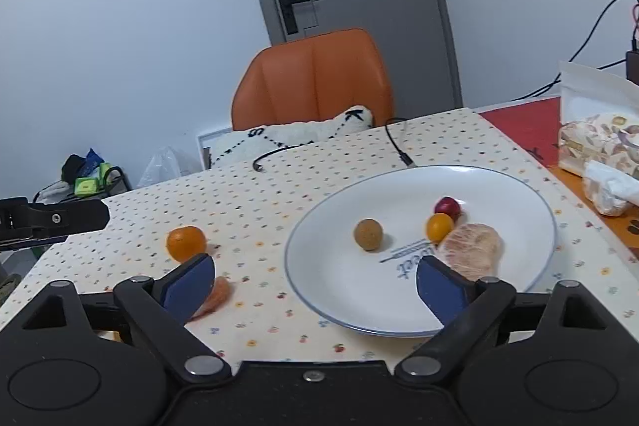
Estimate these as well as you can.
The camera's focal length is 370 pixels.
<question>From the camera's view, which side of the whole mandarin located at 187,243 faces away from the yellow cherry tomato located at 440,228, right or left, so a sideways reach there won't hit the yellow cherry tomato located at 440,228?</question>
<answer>Left.</answer>
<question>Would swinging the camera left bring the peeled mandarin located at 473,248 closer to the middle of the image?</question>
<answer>No.</answer>
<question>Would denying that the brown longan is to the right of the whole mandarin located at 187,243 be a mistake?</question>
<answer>Yes.</answer>
